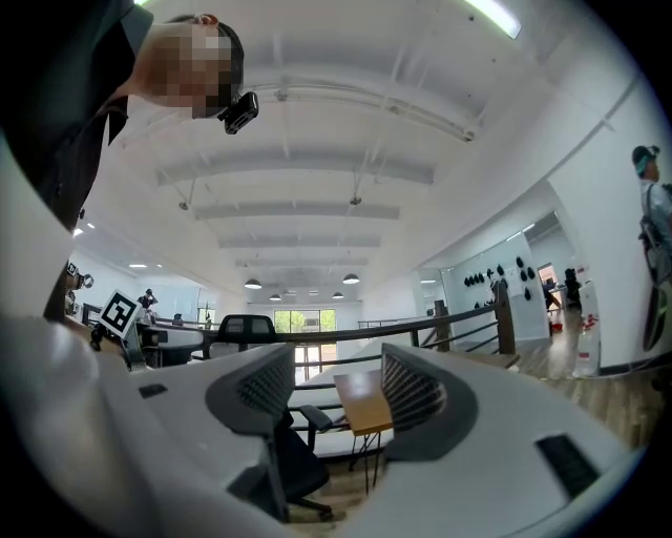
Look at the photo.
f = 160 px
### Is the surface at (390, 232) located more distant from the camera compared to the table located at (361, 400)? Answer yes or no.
yes

